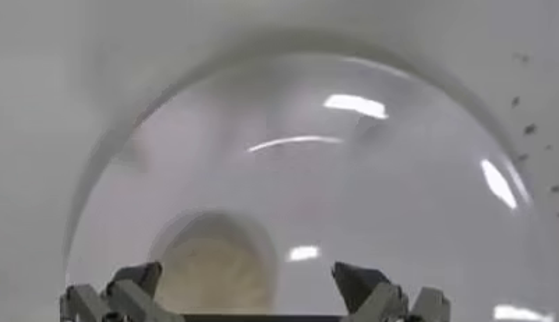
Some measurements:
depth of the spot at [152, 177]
Around 0.289m.
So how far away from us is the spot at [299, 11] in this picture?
Around 0.324m.
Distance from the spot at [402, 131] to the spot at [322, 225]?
Around 0.082m.
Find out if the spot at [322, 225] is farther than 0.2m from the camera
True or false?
True.
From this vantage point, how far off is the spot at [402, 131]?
Around 0.320m.
